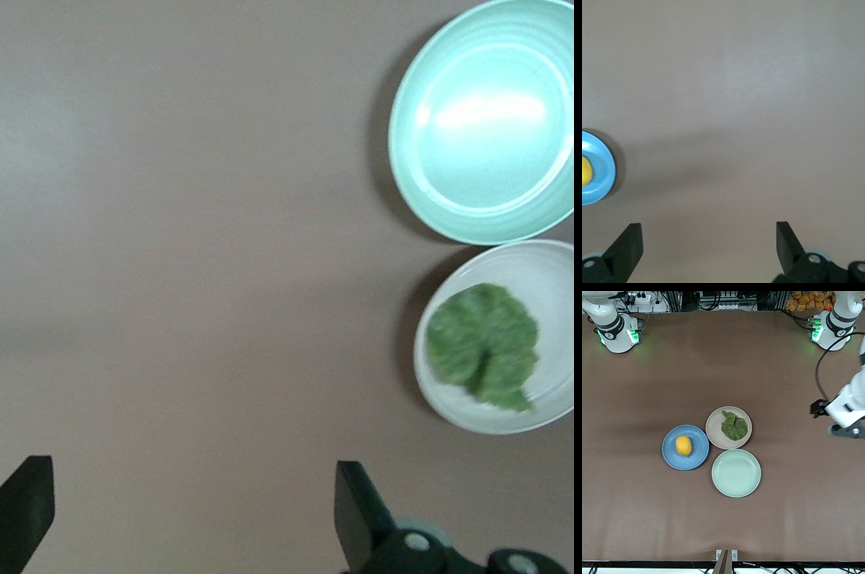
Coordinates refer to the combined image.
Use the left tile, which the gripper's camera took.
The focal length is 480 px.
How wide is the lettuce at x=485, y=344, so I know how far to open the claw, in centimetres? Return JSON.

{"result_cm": 11.1}

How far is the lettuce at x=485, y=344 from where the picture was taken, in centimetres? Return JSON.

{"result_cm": 46.7}

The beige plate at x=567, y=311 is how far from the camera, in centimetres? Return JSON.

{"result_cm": 46.7}

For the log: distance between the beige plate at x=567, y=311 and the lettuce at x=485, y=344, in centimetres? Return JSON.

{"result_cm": 8.7}

